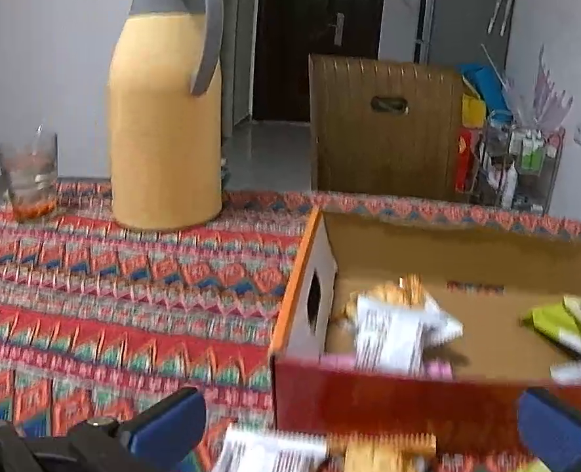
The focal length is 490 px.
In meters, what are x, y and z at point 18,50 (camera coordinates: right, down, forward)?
(-1.746, -1.173, 2.586)

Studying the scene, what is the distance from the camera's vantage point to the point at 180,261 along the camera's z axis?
496 mm

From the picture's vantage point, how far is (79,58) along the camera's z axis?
259.2 cm

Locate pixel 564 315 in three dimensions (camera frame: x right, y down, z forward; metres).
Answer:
(0.230, 0.065, 0.363)

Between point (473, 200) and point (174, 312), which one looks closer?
point (174, 312)

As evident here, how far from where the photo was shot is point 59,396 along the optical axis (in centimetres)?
30.7

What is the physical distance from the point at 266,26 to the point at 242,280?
4.56m

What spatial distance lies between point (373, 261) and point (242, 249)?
0.14 metres

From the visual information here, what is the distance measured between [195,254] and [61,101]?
269.8 cm

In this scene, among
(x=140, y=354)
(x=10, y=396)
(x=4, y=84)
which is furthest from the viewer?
(x=4, y=84)

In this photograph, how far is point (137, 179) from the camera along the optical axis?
0.54 metres

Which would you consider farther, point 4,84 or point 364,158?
point 4,84

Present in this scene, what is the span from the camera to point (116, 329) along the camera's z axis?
385 mm

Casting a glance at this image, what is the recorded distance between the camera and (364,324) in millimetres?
307

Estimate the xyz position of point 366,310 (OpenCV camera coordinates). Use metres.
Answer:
(0.049, 0.049, 0.316)

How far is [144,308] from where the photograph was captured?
414mm

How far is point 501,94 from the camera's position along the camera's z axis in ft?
8.05

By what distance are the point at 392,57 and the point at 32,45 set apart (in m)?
3.26

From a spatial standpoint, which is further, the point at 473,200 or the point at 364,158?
the point at 473,200

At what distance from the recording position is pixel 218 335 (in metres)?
0.38

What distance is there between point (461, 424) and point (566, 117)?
2.01 m

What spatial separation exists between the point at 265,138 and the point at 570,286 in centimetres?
387.2

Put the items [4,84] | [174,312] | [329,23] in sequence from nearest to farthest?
1. [174,312]
2. [4,84]
3. [329,23]
